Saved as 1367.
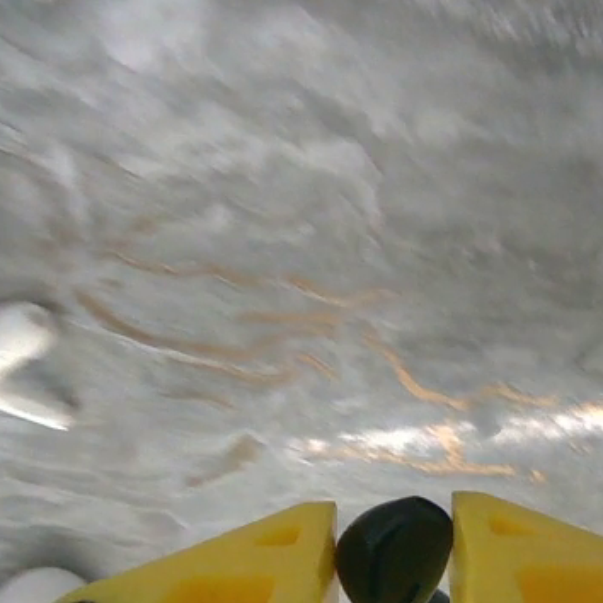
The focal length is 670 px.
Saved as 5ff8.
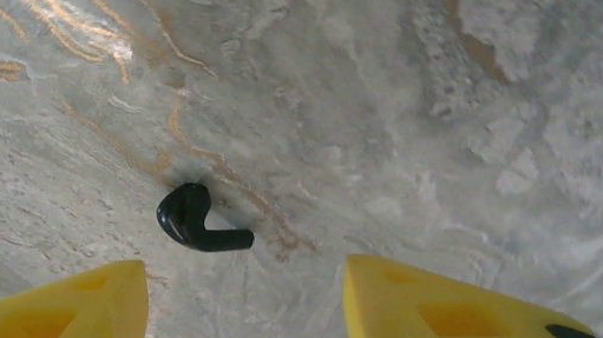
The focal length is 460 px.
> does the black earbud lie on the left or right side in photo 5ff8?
Left
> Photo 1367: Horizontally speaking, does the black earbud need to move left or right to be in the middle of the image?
Left
